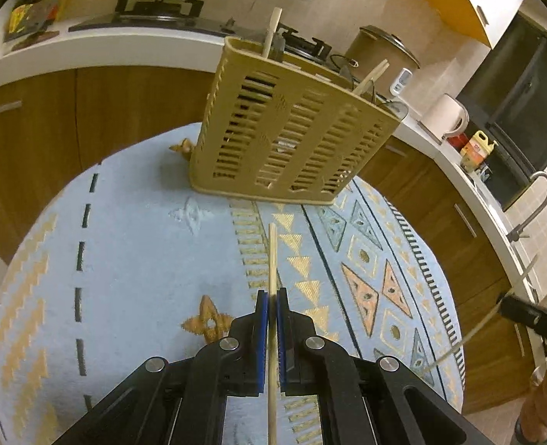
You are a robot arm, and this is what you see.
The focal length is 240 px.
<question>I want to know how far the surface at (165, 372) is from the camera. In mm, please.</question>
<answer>About 58 millimeters</answer>
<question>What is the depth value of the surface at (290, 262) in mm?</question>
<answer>About 225 millimeters</answer>
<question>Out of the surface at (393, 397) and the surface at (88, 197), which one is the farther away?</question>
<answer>The surface at (88, 197)</answer>
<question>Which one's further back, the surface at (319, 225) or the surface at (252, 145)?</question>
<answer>The surface at (319, 225)</answer>
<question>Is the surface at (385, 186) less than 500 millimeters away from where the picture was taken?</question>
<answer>Nope</answer>
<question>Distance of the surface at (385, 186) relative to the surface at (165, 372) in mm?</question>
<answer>About 920 millimeters</answer>
